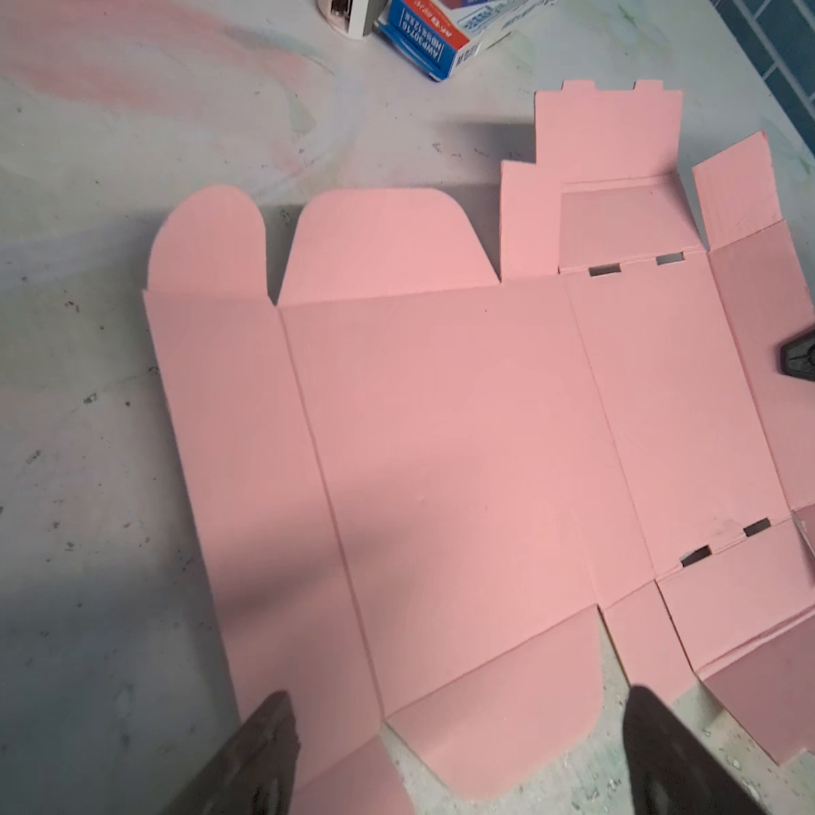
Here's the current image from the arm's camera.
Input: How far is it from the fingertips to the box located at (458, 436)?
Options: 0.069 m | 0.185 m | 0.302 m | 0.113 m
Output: 0.113 m
